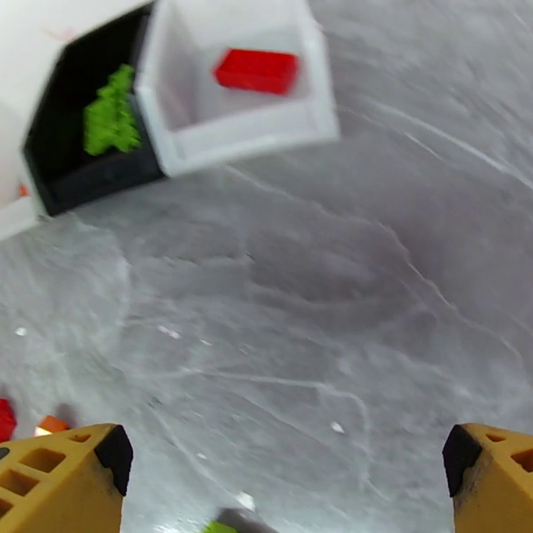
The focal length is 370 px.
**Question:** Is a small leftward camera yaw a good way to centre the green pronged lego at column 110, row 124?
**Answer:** Yes.

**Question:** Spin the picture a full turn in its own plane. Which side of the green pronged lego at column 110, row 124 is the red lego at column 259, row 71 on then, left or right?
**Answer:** Right.

